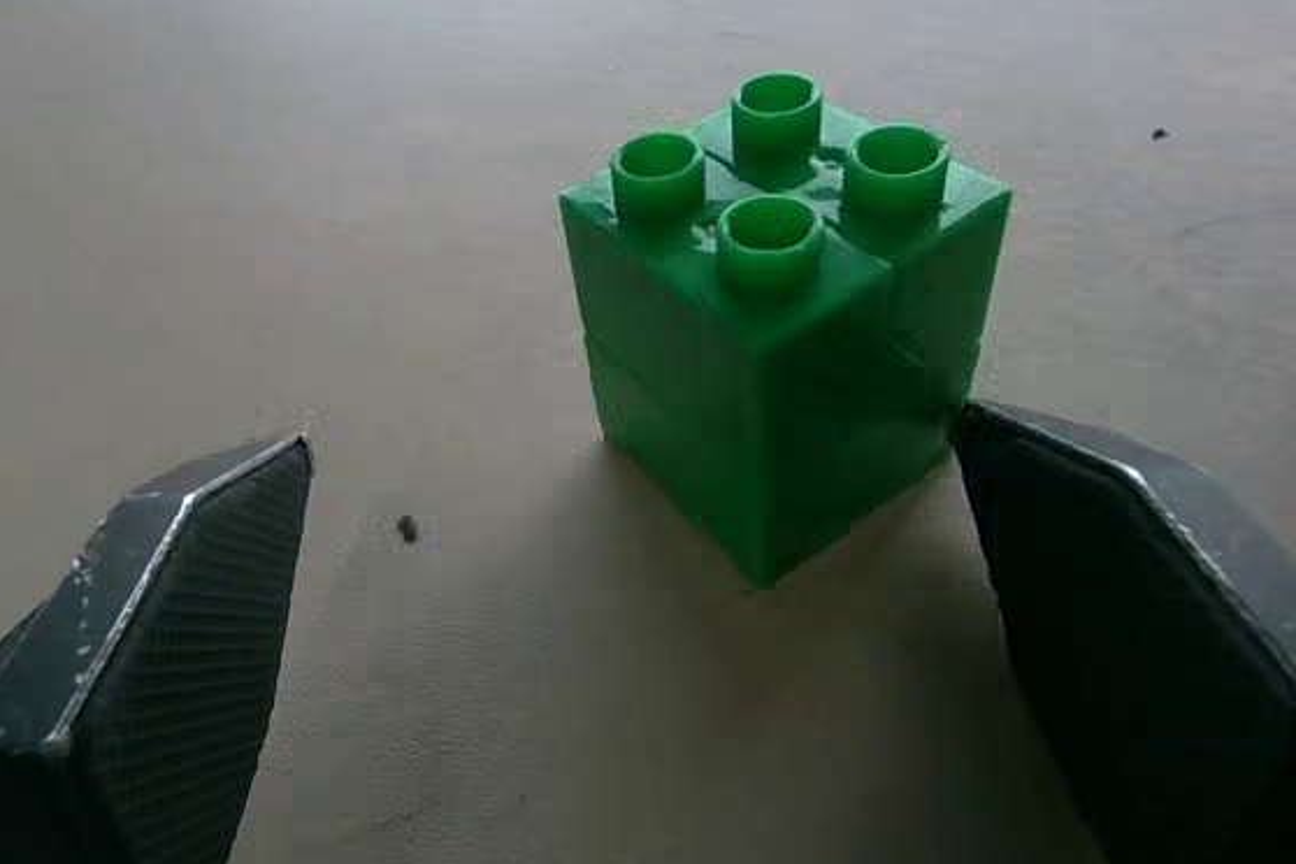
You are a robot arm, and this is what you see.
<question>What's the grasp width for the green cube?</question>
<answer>5.3 centimeters</answer>
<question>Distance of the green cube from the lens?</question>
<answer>8.4 centimeters</answer>
